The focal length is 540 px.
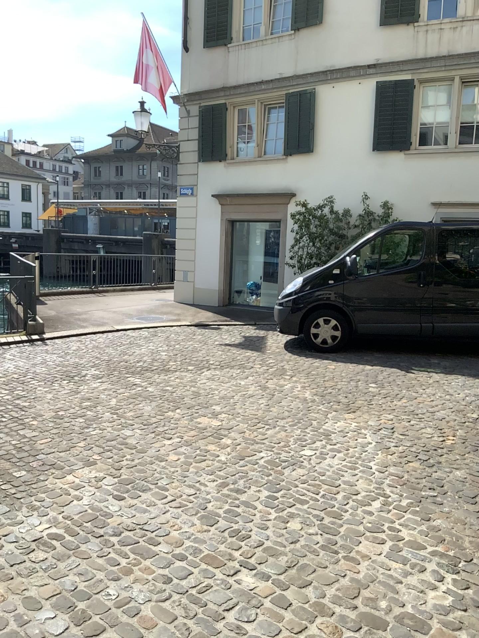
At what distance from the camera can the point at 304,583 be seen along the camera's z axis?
237 cm

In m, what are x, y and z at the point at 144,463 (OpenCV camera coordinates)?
(-0.65, 0.99, 3.63)

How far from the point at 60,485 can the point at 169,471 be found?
69cm

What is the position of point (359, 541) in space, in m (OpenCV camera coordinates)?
(0.60, 1.14, 2.72)

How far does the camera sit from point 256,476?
3.47 meters

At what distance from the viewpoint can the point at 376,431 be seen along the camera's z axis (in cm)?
437

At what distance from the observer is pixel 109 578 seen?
2.38m

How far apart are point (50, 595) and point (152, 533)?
0.61m

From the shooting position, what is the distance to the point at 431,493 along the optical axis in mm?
3305

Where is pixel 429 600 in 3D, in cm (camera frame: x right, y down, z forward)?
(80, 120, 226)

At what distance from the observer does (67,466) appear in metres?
3.55

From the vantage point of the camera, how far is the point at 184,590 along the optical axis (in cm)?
230

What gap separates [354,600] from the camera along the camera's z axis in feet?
7.40

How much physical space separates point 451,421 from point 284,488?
2.10 m

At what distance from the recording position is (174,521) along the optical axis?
9.48 feet
